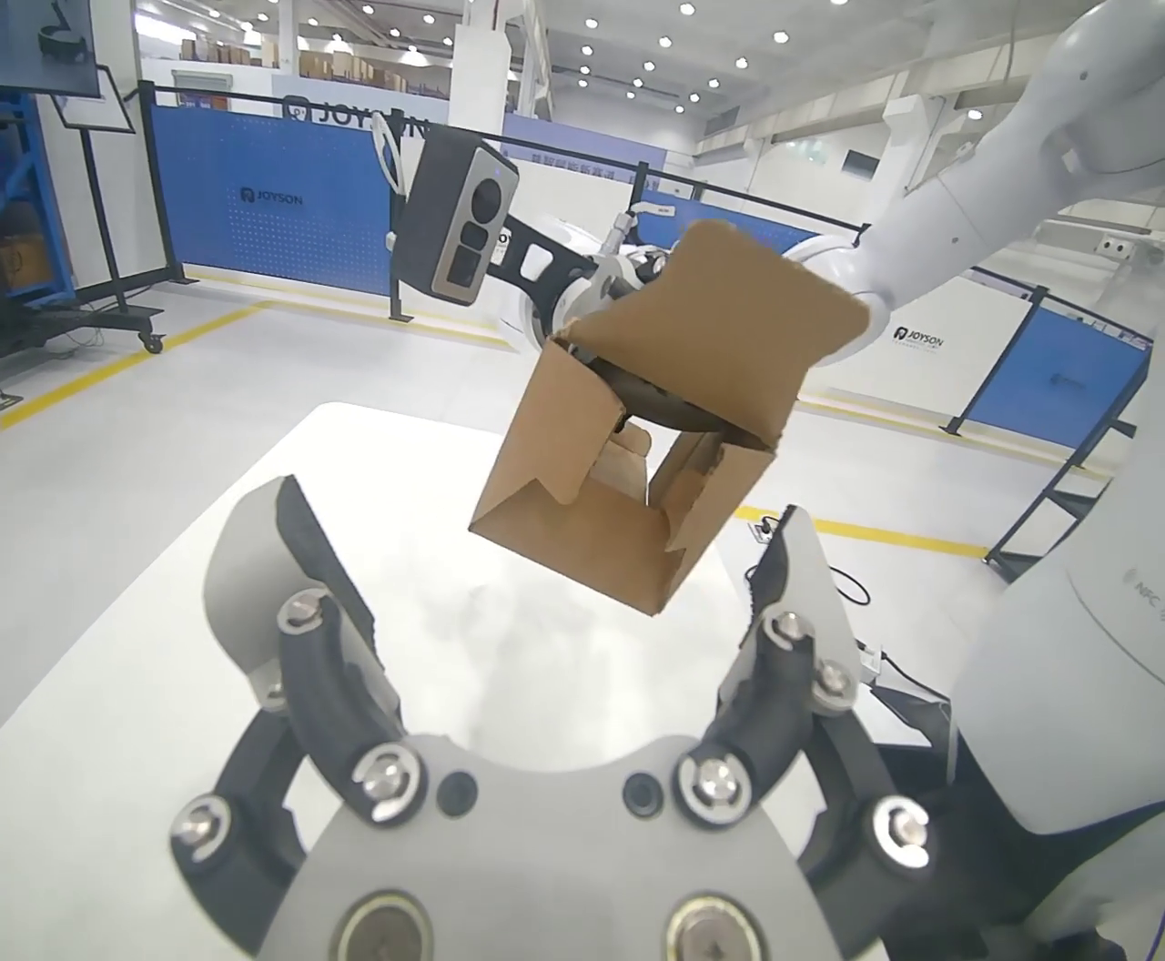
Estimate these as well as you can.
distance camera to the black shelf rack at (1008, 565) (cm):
179.1
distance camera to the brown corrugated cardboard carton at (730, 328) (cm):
9.5
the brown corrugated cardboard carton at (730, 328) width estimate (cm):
7.7
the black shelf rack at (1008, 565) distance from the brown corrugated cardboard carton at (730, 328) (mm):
2615
